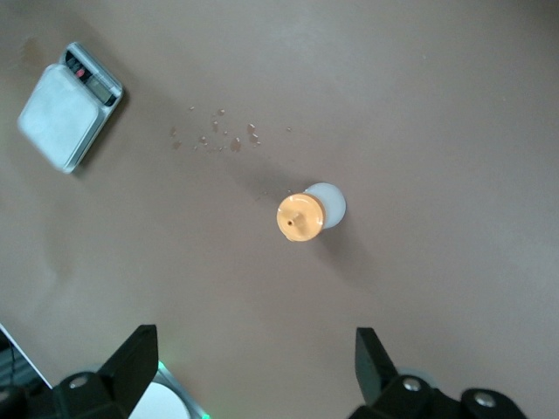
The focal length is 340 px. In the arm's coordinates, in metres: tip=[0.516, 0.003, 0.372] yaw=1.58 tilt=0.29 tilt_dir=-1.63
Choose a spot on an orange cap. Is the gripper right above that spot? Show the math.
Orange cap: at (301, 213)
Where the gripper would land: (340, 226)
Offset right in the picture ≈ -0.026 m
Offset up in the picture ≈ 0.036 m
Picture right, in the arm's axes = (cos(yaw), sin(yaw)) = (cos(1.58), sin(1.58)) = (-0.009, 1.000)
Picture up, in the arm's axes = (-sin(yaw), cos(yaw)) = (-1.000, -0.009)
Move = offset right × picture right + offset up × picture up = -0.026 × (-0.009, 1.000) + 0.036 × (-1.000, -0.009) = (-0.036, -0.026) m
New position = tip + move = (0.516, 0.003) + (-0.036, -0.026) = (0.480, -0.023) m
Distance to move = √((-0.036)² + (-0.026)²) = 0.044 m
Lined up (within 0.02 m)? 0.044 ≥ 0.02, so no
